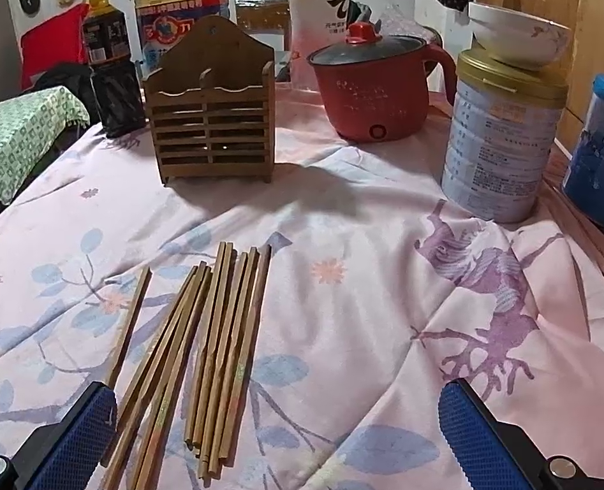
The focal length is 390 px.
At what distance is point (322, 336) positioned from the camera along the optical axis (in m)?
0.299

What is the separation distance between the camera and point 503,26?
12.03 inches

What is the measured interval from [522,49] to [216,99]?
331mm

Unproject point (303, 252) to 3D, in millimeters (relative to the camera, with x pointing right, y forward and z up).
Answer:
(2, 376, -7)

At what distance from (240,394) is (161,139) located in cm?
32.2

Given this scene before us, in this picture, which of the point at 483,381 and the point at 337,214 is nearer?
the point at 483,381

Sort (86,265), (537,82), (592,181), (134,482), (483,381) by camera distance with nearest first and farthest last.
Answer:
(134,482)
(483,381)
(537,82)
(86,265)
(592,181)

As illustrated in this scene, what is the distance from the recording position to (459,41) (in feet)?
4.192

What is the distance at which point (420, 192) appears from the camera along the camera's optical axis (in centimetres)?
45.0

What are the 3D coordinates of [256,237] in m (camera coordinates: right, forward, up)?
(-0.045, 0.392, 0.008)

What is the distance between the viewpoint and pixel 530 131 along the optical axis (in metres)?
0.345

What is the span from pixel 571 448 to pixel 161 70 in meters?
0.554

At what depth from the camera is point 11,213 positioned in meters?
0.429

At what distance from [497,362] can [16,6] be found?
3.610m

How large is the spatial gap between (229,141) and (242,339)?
24.9 cm

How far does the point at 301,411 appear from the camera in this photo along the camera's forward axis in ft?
0.815

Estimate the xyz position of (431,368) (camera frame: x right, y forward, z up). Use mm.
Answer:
(95, 265, -88)

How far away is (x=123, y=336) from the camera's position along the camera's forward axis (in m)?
0.290

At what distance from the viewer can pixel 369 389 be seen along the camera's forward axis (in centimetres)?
26.1

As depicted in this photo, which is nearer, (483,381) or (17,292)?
(483,381)

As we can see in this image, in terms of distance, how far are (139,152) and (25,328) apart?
34.3 centimetres

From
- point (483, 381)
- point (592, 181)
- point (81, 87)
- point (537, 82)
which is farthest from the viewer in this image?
point (81, 87)

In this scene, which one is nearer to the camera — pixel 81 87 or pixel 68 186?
pixel 68 186
